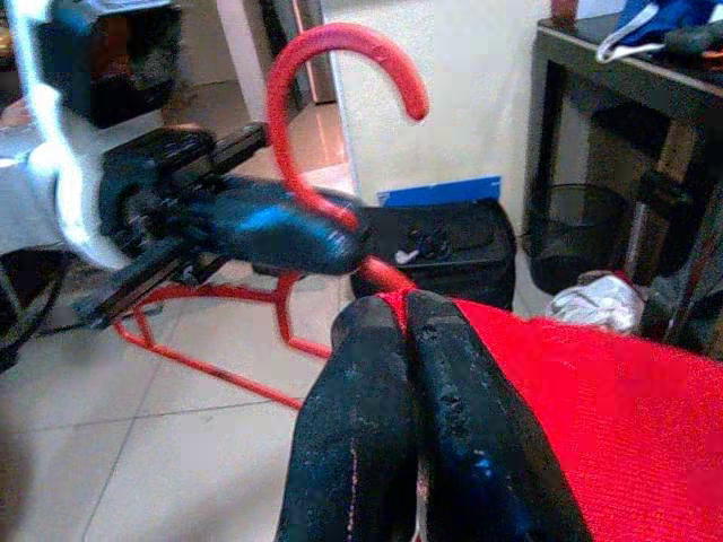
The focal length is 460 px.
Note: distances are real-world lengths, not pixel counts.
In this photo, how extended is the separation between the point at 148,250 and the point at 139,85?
2.49 inches

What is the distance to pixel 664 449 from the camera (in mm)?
101

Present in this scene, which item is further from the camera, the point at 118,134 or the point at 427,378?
the point at 118,134

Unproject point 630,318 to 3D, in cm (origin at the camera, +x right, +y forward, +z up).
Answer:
(56.1, 93.9, -11.0)

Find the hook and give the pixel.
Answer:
(353, 38)

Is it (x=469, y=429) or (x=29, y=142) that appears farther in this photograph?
(x=29, y=142)

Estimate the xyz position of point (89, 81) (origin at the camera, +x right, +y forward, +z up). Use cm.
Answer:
(-9.5, 15.8, 6.5)

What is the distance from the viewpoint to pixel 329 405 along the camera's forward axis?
6.1 centimetres

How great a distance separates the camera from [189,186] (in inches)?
7.09

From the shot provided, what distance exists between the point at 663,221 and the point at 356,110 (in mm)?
792

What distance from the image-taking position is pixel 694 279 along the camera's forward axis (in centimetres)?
77.3

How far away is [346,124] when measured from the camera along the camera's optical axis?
4.203 ft

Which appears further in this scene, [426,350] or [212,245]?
[212,245]

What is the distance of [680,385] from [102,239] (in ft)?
0.686

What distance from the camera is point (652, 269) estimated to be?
38.69 inches

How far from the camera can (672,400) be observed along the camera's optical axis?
4.38 inches

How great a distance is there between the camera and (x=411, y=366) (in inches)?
2.90
